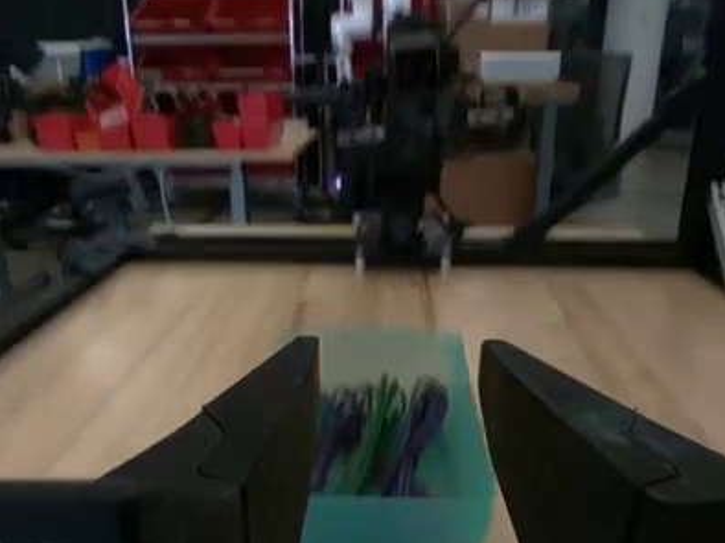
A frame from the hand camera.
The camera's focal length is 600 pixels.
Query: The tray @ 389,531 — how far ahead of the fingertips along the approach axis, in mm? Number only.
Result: 112
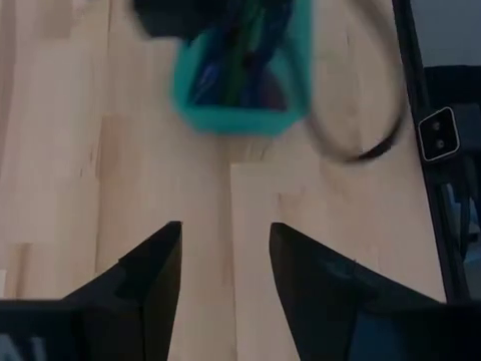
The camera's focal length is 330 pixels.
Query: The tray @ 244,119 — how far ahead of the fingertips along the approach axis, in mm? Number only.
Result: 260
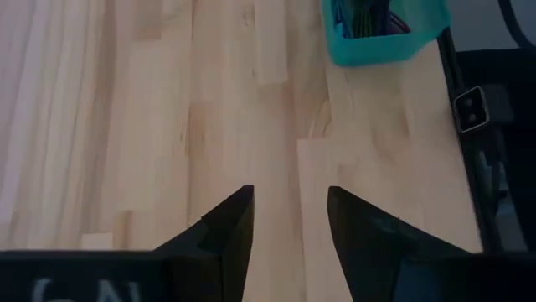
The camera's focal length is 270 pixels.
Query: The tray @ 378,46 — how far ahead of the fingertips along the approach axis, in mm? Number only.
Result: 243
